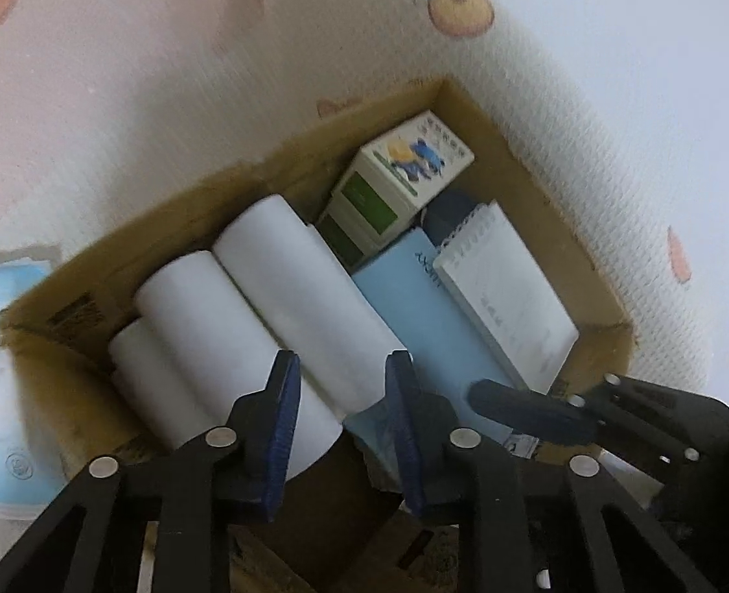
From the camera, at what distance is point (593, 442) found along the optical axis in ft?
0.479

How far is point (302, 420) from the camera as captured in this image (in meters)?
0.161

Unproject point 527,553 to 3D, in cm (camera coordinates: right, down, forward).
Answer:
(2.7, 4.3, 5.1)

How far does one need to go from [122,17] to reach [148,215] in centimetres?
28.6

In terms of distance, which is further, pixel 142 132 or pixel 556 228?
pixel 142 132

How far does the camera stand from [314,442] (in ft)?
0.529

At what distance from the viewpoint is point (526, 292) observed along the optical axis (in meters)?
0.256

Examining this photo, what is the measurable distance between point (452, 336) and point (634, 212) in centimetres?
16.3

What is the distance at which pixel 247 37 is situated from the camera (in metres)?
0.308

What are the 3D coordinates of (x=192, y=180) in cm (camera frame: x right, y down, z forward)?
(-15.6, -10.3, 32.4)

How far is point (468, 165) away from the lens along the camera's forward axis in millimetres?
263

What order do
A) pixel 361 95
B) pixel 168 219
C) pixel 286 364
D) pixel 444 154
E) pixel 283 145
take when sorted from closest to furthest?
pixel 286 364, pixel 168 219, pixel 283 145, pixel 444 154, pixel 361 95

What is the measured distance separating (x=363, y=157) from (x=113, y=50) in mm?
275

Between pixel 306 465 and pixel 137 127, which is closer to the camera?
pixel 306 465

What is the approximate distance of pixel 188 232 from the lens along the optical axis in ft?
0.493

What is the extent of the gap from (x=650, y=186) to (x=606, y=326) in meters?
0.114

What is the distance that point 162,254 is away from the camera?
0.146 meters

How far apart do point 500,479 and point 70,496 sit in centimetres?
8.6

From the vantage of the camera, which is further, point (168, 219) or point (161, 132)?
point (161, 132)

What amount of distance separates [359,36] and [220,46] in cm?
16.3

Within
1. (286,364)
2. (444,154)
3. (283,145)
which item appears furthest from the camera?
(444,154)

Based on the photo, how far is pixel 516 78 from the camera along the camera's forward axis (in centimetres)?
22.4

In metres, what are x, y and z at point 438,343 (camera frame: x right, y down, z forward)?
(0.045, 0.029, 0.238)
